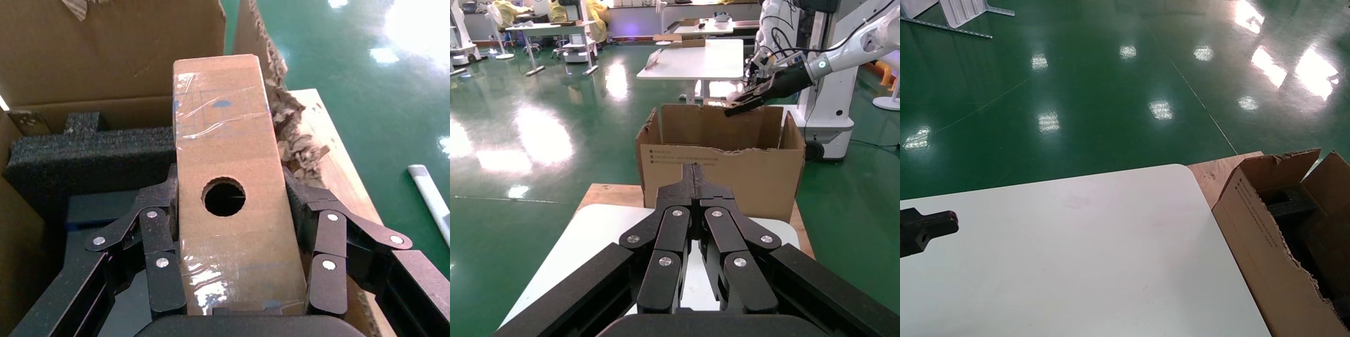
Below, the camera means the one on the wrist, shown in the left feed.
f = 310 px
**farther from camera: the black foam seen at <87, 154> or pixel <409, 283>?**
black foam seen at <87, 154>

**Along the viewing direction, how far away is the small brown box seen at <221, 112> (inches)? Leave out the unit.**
6.2

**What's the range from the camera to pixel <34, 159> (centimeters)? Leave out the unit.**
34.1

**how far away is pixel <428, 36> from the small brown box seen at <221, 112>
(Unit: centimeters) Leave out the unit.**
53.6

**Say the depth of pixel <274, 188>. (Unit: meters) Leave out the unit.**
0.139

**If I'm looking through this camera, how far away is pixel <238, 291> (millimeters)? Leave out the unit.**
117

